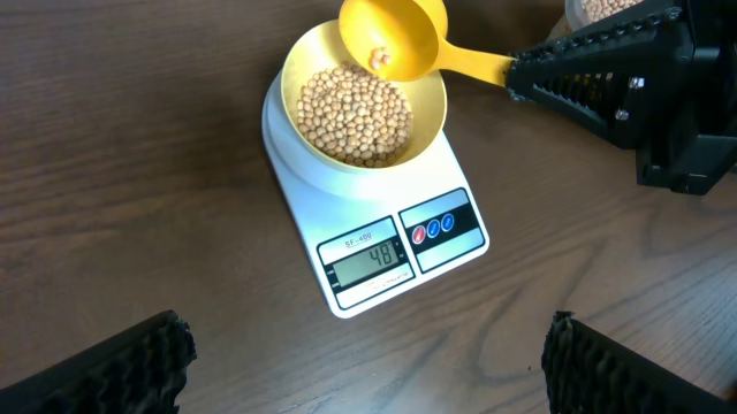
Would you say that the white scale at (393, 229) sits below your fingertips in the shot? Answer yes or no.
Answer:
no
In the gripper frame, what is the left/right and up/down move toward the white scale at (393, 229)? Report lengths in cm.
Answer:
right: 1.8, down: 7.9
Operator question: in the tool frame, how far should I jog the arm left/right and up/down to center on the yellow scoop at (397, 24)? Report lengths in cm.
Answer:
right: 1.7, up: 7.3
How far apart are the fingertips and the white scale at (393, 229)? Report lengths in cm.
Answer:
21.4
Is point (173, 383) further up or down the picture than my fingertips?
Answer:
down
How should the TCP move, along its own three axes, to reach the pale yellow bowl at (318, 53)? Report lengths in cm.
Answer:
left: 4.0, up: 5.3, forward: 23.3
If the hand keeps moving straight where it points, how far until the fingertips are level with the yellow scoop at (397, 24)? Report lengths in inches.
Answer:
7.3
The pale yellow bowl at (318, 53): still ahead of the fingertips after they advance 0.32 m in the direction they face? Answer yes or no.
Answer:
no
